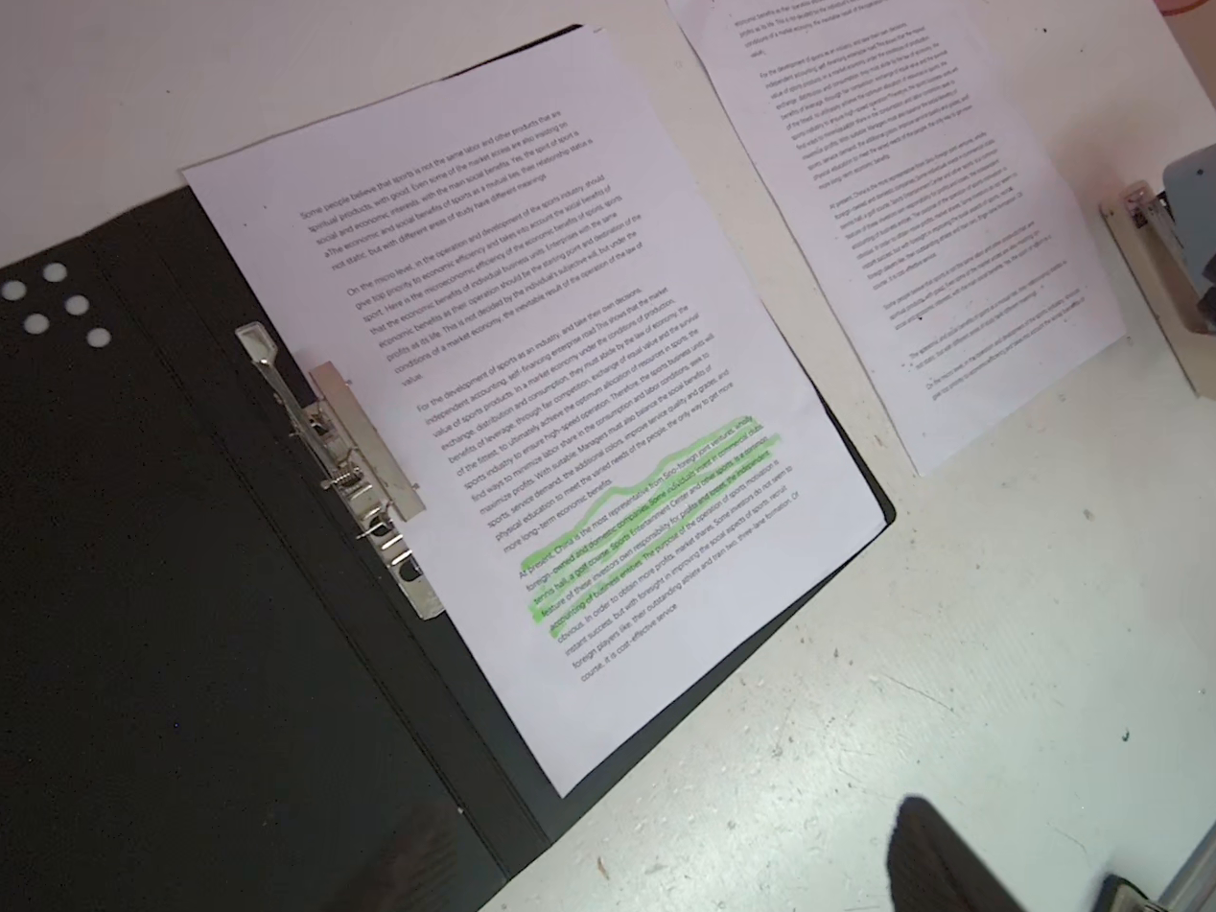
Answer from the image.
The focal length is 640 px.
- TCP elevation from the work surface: 20.3 cm
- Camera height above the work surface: 30.0 cm
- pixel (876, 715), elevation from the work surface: 0.0 cm
